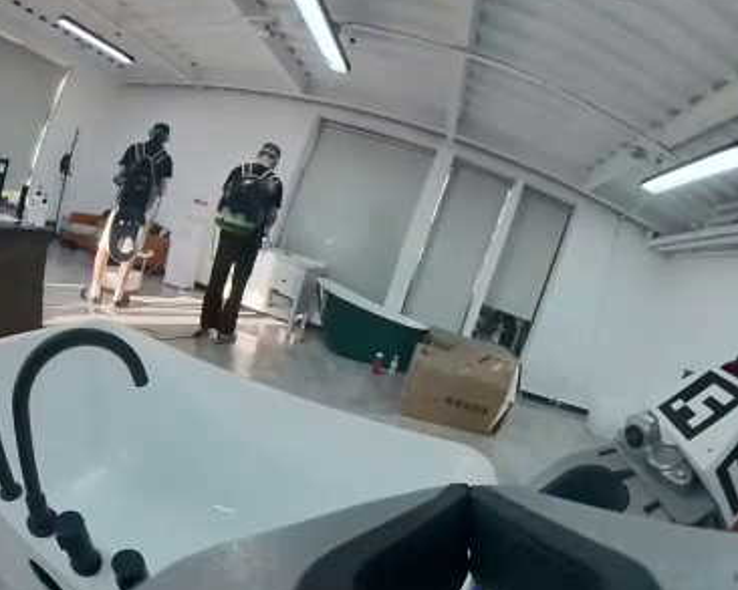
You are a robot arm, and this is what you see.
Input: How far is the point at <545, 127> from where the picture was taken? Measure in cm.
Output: The point at <545, 127> sits about 263.7 centimeters away.
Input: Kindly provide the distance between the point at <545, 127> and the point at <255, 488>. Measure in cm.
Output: Straight line: 364.6 centimeters.
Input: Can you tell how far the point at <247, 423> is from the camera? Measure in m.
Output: It's about 0.963 meters away.
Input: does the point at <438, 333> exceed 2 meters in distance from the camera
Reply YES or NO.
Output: YES.
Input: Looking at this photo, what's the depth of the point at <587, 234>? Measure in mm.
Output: Around 3243 millimeters.
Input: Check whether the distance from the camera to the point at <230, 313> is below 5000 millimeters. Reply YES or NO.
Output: YES.
